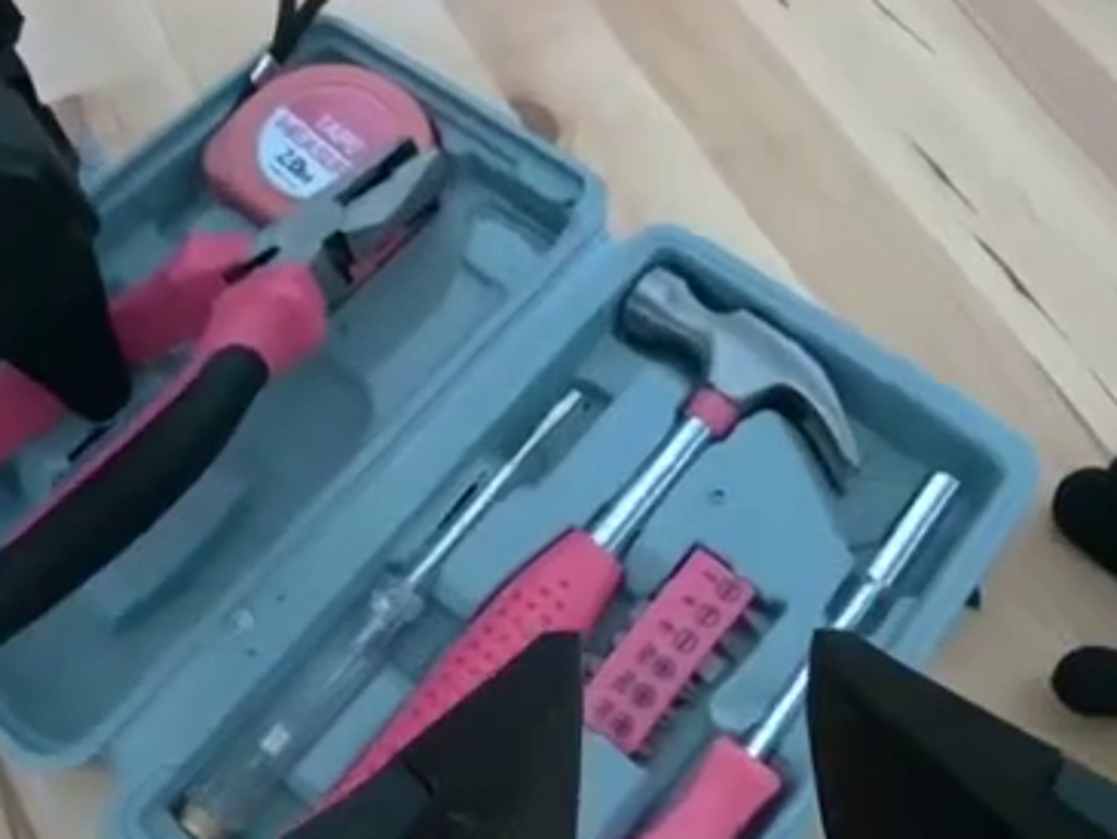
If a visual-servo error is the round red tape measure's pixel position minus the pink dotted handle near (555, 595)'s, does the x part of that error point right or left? left
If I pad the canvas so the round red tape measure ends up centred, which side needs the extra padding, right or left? left
